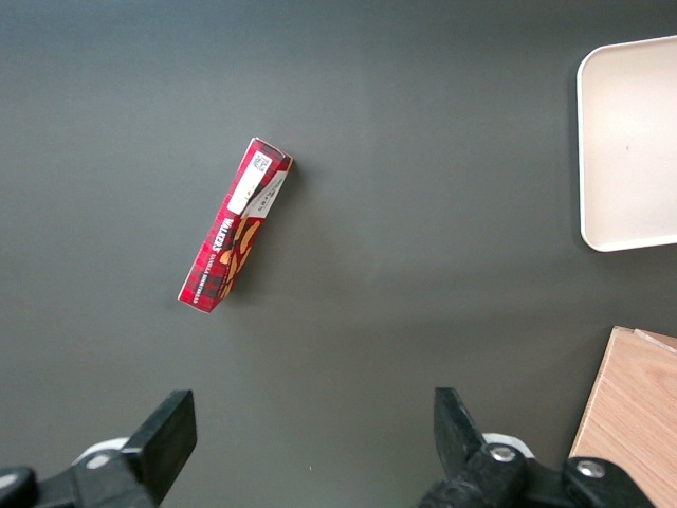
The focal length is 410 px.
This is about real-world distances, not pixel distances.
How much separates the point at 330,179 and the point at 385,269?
144mm

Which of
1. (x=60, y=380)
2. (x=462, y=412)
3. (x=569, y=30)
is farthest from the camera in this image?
(x=60, y=380)

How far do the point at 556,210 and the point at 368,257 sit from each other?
264 millimetres

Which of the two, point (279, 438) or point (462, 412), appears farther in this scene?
point (279, 438)

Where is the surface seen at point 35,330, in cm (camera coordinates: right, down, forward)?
(-43.6, 10.1, 58.1)

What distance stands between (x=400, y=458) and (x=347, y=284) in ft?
0.93

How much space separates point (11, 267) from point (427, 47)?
638mm

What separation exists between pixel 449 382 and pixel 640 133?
0.43 m

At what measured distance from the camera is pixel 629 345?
542 millimetres

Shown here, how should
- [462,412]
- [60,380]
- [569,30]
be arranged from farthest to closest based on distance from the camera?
[60,380] → [569,30] → [462,412]

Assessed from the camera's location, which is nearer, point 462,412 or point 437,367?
point 462,412

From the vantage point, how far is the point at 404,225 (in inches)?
22.07

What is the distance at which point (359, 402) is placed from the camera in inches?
23.78

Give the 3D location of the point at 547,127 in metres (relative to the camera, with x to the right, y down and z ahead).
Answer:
(0.272, -0.174, 0.538)

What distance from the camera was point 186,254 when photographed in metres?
0.56

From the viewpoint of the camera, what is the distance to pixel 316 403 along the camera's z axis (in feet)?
1.98

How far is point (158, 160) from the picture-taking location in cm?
54.5

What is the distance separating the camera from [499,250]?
0.56 m

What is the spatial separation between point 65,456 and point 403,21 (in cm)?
78.8

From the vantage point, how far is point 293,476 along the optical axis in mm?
624

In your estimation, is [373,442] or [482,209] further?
[373,442]

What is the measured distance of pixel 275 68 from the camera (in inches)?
20.71

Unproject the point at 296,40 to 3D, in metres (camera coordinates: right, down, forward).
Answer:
(-0.057, -0.279, 0.520)
